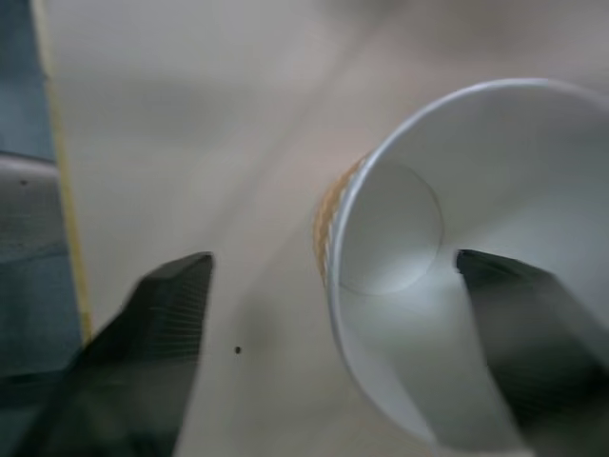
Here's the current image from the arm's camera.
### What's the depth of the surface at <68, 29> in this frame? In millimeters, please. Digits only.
139

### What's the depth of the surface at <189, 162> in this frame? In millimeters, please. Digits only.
148

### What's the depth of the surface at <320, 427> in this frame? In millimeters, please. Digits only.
150

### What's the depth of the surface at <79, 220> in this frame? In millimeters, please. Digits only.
144

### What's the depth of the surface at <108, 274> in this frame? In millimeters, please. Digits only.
146

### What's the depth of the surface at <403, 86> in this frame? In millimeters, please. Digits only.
156

